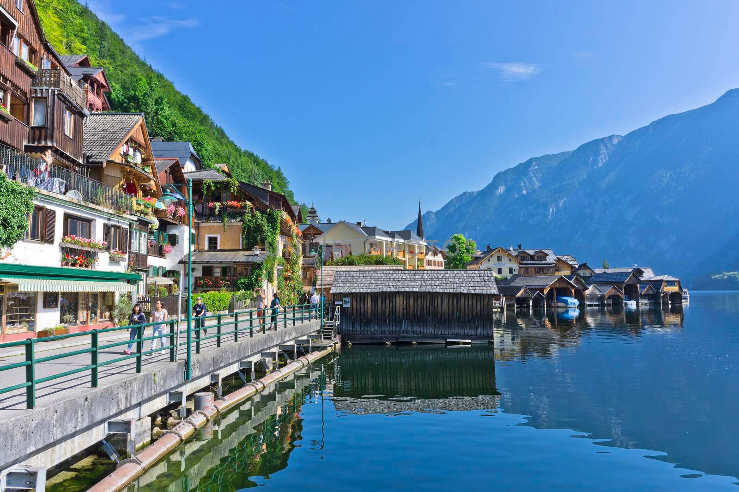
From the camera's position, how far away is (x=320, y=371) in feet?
95.0

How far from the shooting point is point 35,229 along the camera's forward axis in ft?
79.6

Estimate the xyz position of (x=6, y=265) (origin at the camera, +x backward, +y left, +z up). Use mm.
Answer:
(-19984, 13648, -746)

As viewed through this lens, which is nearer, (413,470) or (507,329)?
(413,470)

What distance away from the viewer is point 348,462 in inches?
555

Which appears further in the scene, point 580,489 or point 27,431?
point 580,489

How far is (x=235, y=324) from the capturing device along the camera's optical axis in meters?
21.8

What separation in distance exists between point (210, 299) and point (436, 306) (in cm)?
1638

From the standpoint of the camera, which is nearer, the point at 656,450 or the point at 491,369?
the point at 656,450

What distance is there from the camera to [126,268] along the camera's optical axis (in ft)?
109

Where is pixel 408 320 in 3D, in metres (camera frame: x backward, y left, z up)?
(-38.72, -2.87, -5.41)

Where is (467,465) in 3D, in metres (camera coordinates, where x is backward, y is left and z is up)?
(-13.88, -2.56, -5.72)

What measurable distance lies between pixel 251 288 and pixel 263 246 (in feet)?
15.6

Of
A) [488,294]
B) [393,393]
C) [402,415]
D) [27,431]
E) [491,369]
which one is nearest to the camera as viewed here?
[27,431]

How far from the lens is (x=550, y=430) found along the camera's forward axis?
17203 millimetres

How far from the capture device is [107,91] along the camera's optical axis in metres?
58.9

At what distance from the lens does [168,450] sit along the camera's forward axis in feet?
44.9

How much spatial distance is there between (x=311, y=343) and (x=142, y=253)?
1319 cm

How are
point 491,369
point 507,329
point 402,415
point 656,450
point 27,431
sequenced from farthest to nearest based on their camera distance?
point 507,329, point 491,369, point 402,415, point 656,450, point 27,431

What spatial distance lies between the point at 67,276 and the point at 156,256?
16.3 meters

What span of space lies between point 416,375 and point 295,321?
10.9m

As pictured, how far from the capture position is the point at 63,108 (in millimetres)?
30031

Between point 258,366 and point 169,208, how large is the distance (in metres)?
21.6
